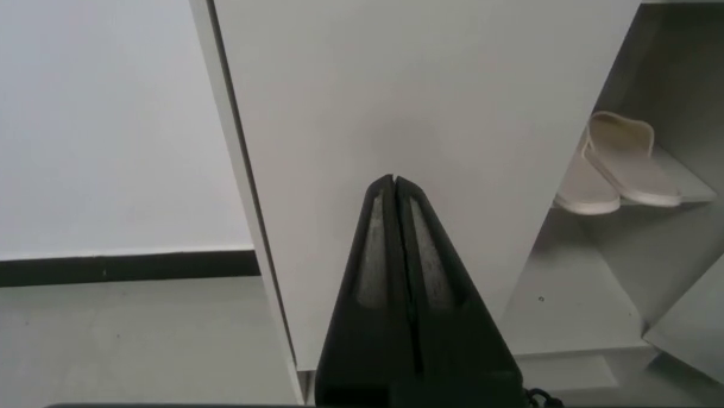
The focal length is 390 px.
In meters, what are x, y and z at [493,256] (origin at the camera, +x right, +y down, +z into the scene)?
(0.142, 0.057, 0.420)

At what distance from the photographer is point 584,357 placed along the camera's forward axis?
710 millimetres

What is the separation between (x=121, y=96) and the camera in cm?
59.4

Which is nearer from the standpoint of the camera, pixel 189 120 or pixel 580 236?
pixel 189 120

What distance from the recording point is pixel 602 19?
0.859ft

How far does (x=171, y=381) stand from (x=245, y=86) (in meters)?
0.648

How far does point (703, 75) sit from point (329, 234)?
0.539 metres

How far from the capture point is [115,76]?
57.3 cm

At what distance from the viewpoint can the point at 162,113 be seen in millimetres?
615

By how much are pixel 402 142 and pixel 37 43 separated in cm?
56.0

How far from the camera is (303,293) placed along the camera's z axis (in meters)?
0.431

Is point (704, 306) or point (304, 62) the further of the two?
point (704, 306)

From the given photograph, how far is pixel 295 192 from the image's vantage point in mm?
336

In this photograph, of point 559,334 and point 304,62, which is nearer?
point 304,62

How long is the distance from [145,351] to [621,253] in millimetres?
888

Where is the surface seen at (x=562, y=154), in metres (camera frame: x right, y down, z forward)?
(0.173, -0.043, 0.334)

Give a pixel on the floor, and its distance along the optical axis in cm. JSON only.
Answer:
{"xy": [114, 343], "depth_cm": 75.2}

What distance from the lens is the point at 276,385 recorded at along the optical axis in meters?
0.700
